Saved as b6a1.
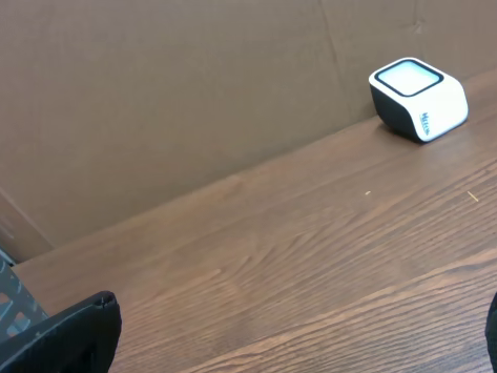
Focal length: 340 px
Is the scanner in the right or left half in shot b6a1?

Right.

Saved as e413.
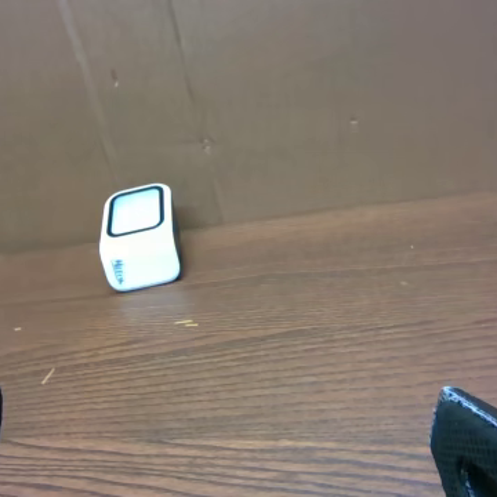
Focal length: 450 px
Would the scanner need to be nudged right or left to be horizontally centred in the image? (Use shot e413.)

Right.

